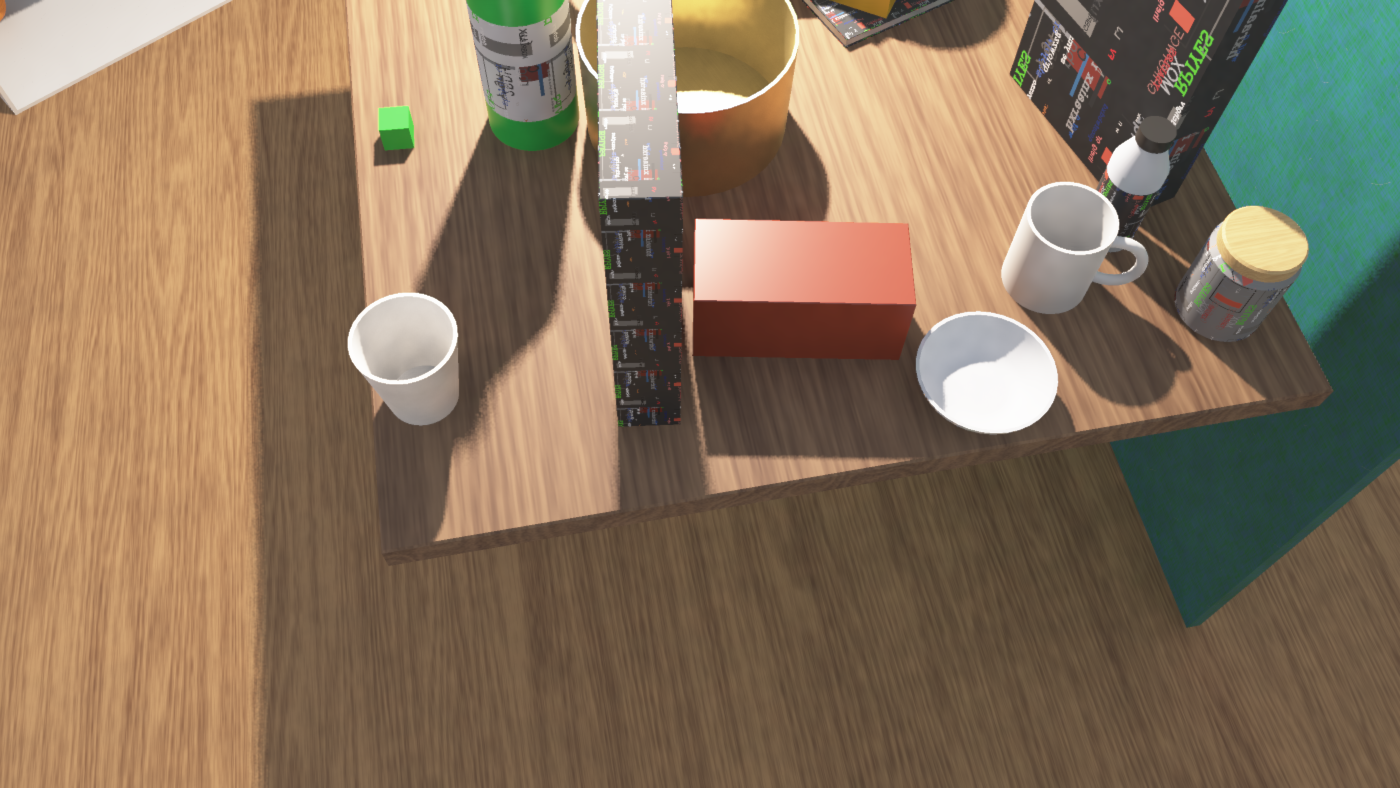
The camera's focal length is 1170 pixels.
- the block located at x=396, y=128 distance to camera: 110.0 centimeters
- distance from camera to the box located at x=641, y=206: 72.9 centimeters
- farther from camera (the mug located at x=1067, y=227 vs the point at x=1237, y=100): The point at x=1237, y=100
- closer to camera (the point at x=1007, y=462 vs the point at x=1065, y=86): The point at x=1065, y=86
- closer to camera (the point at x=832, y=333 vs the point at x=578, y=770): The point at x=832, y=333
- the bottle located at x=1138, y=173 depth value: 99.2 centimeters
- farther of the point at x=419, y=690 and the point at x=698, y=74: The point at x=419, y=690
